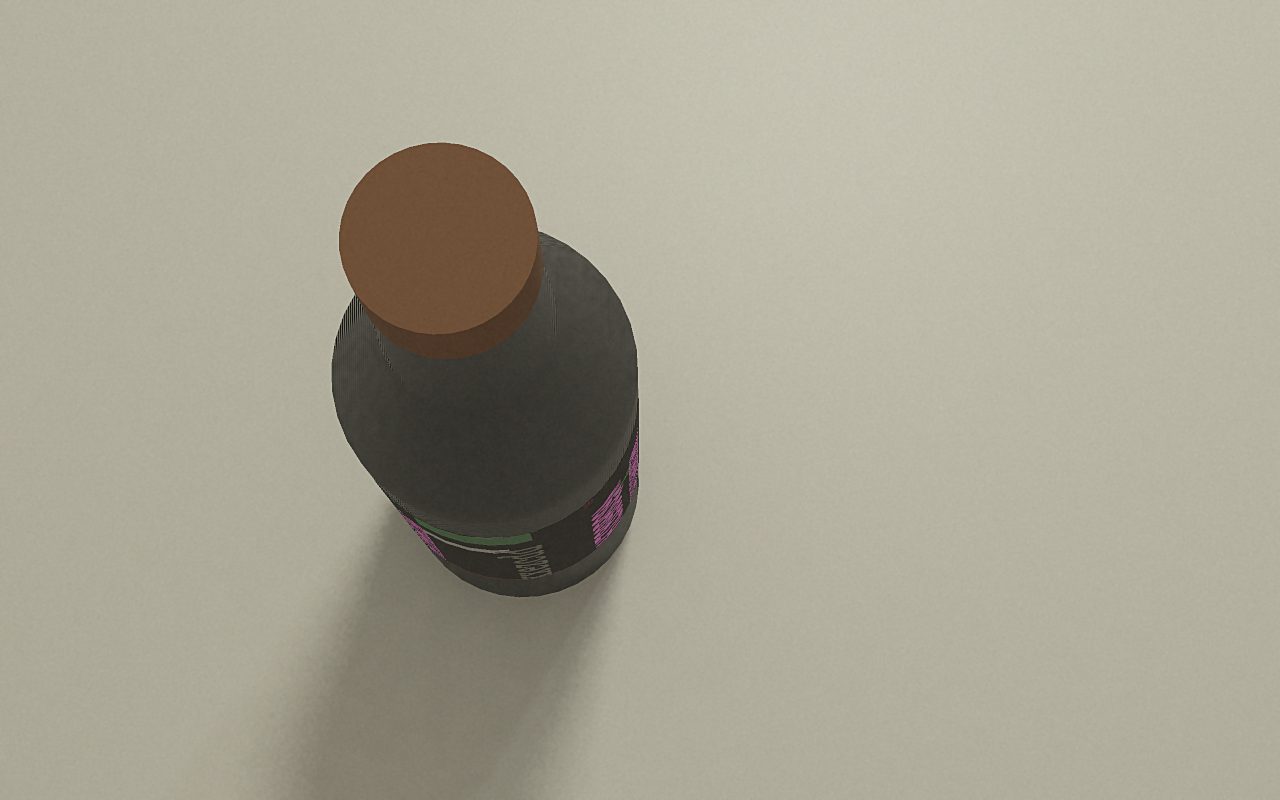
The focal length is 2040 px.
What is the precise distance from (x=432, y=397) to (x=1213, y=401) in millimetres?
264

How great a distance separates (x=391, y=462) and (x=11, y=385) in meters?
0.196

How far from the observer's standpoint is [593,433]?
0.384 m

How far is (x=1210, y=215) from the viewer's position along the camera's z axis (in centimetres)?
54.7

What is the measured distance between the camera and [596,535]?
0.469 meters

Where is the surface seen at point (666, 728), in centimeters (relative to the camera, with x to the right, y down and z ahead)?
(0.7, 8.4, 52.0)

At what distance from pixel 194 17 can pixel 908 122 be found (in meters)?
0.198

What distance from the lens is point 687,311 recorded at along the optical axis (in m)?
0.542

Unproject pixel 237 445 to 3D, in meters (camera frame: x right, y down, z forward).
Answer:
(-0.106, 0.012, 0.535)

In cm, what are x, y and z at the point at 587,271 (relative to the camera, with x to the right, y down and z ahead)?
(-1.0, -2.5, 39.2)

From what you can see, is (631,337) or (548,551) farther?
(548,551)

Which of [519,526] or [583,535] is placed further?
[583,535]

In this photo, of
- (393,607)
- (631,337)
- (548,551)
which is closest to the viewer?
(631,337)

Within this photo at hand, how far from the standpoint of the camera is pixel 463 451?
36.8cm

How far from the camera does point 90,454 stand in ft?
1.753

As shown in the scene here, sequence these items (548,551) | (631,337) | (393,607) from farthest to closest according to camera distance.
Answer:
(393,607) → (548,551) → (631,337)

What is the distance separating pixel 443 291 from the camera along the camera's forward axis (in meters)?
0.305

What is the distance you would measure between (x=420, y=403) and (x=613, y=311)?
51 millimetres

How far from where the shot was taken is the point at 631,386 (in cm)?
39.4

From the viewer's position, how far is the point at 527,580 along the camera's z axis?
1.611 ft

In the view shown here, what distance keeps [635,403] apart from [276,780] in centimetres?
17.5

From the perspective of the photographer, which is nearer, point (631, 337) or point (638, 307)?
point (631, 337)
